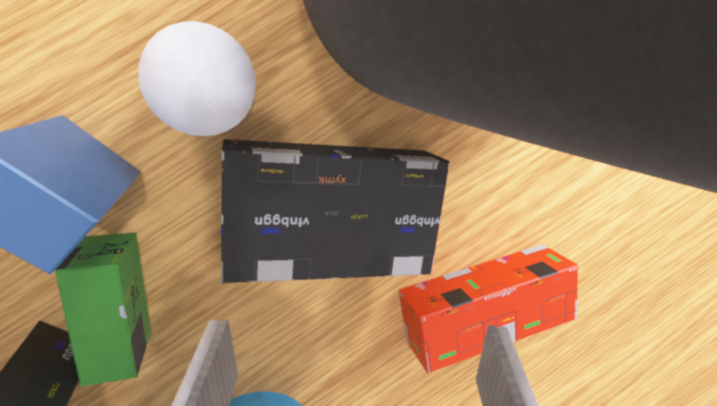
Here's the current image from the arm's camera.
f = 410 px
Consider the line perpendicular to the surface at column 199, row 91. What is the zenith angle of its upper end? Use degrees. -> 9°
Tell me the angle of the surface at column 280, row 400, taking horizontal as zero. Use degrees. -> 86°
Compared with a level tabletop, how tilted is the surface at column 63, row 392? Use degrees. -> 90°
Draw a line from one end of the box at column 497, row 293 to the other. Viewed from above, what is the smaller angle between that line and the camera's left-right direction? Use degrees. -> 10°
